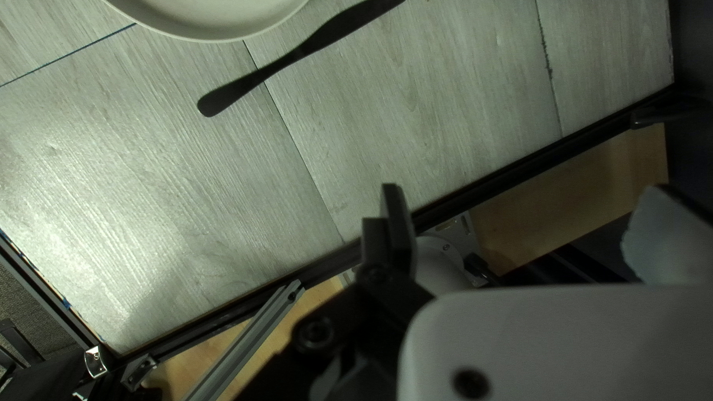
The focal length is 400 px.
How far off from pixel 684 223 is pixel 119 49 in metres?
0.43

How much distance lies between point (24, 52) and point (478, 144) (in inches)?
18.61

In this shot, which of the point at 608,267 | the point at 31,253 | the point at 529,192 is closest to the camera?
the point at 31,253

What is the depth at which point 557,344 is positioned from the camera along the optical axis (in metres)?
0.07

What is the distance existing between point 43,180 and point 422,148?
15.78 inches

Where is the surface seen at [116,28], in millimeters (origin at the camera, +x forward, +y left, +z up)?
(368, 216, 156)

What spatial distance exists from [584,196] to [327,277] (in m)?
0.37

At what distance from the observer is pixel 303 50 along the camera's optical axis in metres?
0.41

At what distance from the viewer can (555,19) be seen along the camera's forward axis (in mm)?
456

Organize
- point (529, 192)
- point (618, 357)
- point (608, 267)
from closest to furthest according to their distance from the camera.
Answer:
1. point (618, 357)
2. point (529, 192)
3. point (608, 267)

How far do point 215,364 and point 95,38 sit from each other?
1.087ft

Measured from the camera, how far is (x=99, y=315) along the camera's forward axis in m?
0.46

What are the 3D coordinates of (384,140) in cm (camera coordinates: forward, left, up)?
(46.3, -3.8, 6.7)

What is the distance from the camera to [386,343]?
0.11 meters

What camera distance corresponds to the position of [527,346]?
0.07 meters

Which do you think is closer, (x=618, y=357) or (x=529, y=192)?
(x=618, y=357)

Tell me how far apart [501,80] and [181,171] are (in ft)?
1.23

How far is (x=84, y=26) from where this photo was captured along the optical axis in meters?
0.36

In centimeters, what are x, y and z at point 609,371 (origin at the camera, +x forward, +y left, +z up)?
(6.8, -4.4, -2.9)

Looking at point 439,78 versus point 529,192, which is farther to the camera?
point 529,192

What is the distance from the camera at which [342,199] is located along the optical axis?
47.7cm

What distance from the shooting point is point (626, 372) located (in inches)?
2.66

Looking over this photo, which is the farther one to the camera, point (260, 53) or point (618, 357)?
point (260, 53)
